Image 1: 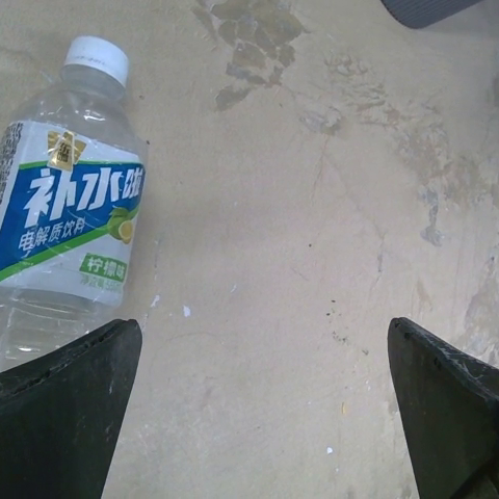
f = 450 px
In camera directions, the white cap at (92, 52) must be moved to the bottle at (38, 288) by 5 mm left, 114 mm down and 41 mm back.
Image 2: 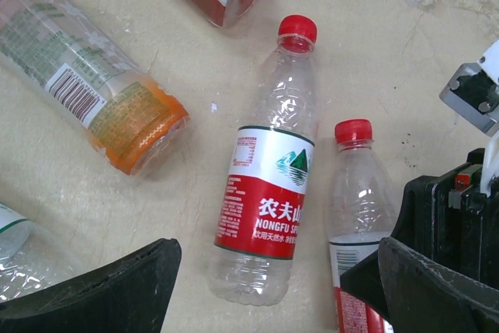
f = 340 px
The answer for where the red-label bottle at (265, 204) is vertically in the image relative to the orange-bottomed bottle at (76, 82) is down.
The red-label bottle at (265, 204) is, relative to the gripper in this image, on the left.
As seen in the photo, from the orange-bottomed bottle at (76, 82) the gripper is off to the right.
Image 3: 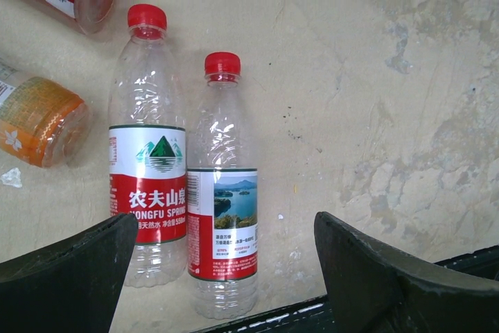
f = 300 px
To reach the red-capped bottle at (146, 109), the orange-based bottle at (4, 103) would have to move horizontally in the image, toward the right.
